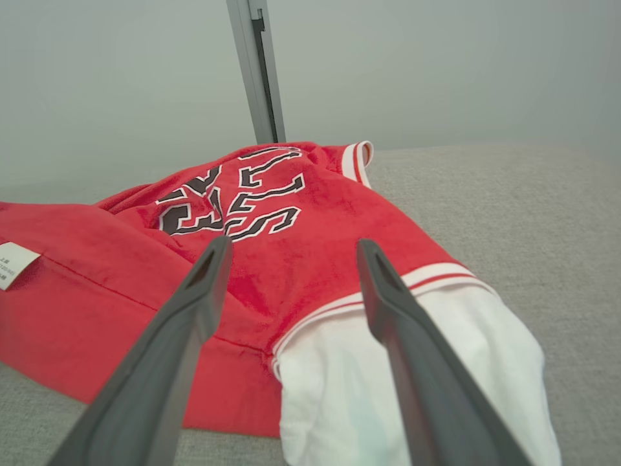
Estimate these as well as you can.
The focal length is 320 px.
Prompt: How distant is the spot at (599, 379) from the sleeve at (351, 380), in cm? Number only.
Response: 13.8

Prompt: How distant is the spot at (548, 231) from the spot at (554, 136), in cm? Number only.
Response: 52.6

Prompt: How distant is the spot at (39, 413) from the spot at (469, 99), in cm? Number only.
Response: 72.2

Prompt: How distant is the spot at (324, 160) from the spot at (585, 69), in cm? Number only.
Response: 60.6

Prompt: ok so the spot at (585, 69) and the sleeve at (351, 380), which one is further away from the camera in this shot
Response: spot at (585, 69)

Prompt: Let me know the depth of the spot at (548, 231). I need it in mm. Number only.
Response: 248

